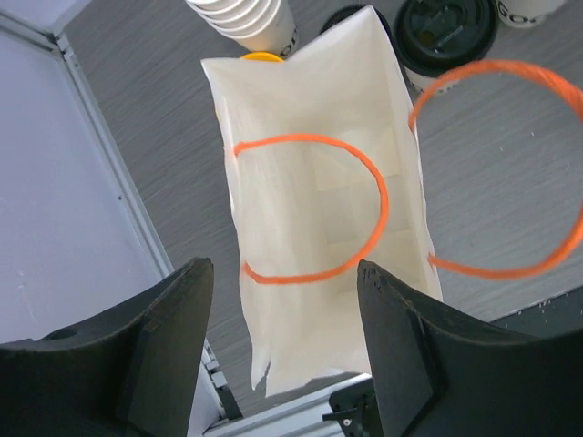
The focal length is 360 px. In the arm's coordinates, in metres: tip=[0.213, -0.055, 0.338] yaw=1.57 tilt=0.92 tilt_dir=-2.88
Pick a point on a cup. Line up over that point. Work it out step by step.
Cup: pixel (521, 14)
Where the gripper would land: (367, 234)
Gap right in the picture: about 0.163 m
Gap up in the picture: about 0.235 m
Picture right, in the arm's axes = (cos(yaw), sin(yaw)) = (cos(1.57), sin(1.57)) = (0.001, 1.000)
Picture up, in the arm's axes = (-sin(yaw), cos(yaw)) = (-1.000, 0.001)
Move = gap right * picture right + gap up * picture up = 0.163 * (0.001, 1.000) + 0.235 * (-1.000, 0.001) = (-0.235, 0.163) m
New position = tip + move = (0.213, -0.055) + (-0.235, 0.163) = (-0.022, 0.108) m
Distance to move = sqrt((-0.235)^2 + 0.163^2) = 0.286 m
Lined up already (within 0.02 m)? 0.286 >= 0.02, so no
